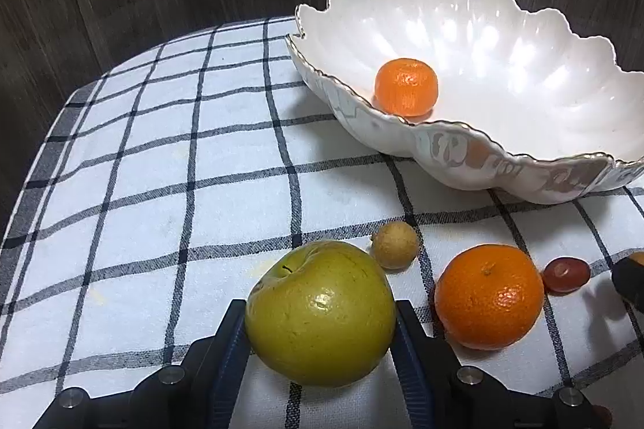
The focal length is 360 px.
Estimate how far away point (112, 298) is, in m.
0.160
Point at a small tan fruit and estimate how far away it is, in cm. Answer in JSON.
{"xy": [396, 243], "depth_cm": 15.9}
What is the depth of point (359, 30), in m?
0.278
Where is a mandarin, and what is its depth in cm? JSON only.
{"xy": [489, 298], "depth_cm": 12.1}
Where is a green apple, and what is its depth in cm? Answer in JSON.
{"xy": [322, 311], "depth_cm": 9.1}
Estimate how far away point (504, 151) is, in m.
0.128
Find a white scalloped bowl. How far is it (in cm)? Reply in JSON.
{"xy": [536, 113], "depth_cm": 24.0}
